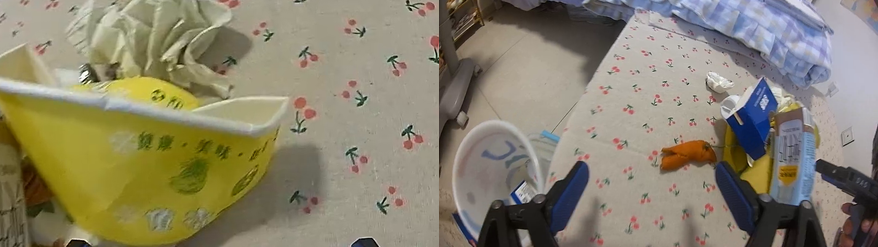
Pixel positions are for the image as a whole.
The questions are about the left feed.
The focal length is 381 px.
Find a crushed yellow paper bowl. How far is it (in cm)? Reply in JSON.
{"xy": [154, 167], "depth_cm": 13.9}
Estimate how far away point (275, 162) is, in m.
0.183
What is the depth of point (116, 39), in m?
0.188
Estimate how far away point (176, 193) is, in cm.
15.0
